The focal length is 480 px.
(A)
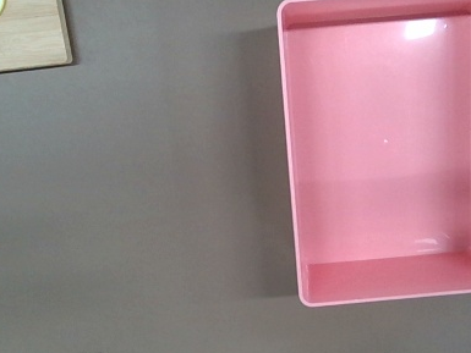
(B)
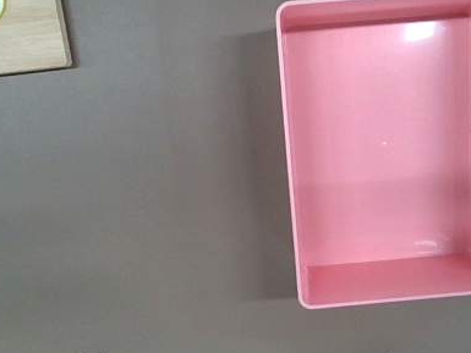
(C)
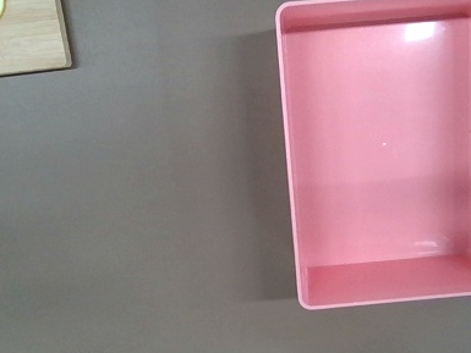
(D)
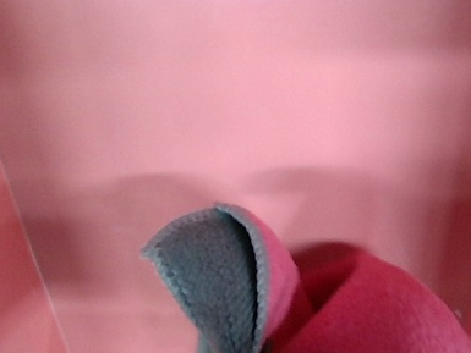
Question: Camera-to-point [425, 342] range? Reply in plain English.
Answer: From the look of it, point [425, 342] is 14.8 centimetres from the camera.

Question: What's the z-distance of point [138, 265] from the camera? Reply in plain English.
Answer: From where the picture was taken, point [138, 265] is about 23.4 centimetres away.

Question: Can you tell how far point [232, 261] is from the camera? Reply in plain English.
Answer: The distance between the lens and point [232, 261] is 14.5 centimetres.

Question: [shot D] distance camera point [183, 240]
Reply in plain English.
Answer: The range from the camera to point [183, 240] is 14.8 centimetres.

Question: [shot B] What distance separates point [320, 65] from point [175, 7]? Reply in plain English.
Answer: Straight-line distance, point [320, 65] to point [175, 7]: 18.0 centimetres.

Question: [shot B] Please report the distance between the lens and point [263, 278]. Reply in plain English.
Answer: The scene depth at point [263, 278] is 61.4 centimetres.

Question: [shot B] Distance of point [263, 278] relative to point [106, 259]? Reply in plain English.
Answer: As the crow flies, point [106, 259] to point [263, 278] is 20.4 centimetres.

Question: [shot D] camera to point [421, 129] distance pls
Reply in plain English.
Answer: In camera coordinates, point [421, 129] has a depth of 19.3 centimetres.

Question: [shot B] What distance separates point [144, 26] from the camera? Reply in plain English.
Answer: The distance from the camera to point [144, 26] is 56.7 centimetres.

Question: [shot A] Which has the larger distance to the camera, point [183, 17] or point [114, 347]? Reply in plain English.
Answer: Comparing how far point [183, 17] and point [114, 347] are from the camera, the farther is point [114, 347].

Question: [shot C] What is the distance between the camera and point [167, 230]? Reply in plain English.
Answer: The camera is separated from point [167, 230] by 61.1 centimetres.

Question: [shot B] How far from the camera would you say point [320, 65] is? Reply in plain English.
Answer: From the lens, point [320, 65] is about 56.0 centimetres away.

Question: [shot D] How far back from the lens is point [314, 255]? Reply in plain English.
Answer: The distance from the camera to point [314, 255] is 22.5 centimetres.

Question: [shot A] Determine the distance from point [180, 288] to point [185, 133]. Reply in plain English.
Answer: Between point [180, 288] and point [185, 133], the distance is 20.4 centimetres.

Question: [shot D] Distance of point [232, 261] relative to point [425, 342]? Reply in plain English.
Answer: Point [425, 342] and point [232, 261] are 6.9 centimetres apart.

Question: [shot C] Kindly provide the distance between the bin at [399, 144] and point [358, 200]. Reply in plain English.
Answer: The actual distance between the bin at [399, 144] and point [358, 200] is close to 8.6 centimetres.

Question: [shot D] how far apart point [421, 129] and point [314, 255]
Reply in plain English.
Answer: Point [421, 129] and point [314, 255] are 7.7 centimetres apart.

